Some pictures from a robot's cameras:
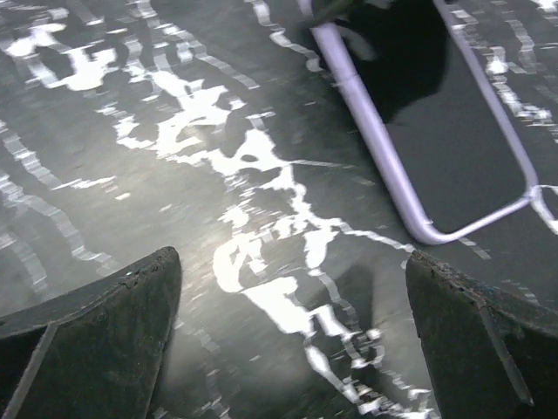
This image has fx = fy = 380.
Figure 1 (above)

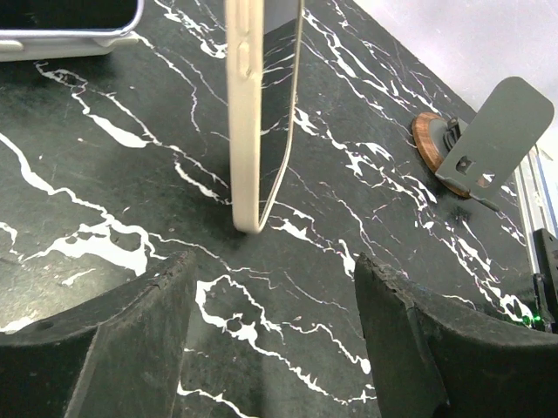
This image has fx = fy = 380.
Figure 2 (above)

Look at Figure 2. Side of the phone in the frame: left.
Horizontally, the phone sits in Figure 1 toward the right.
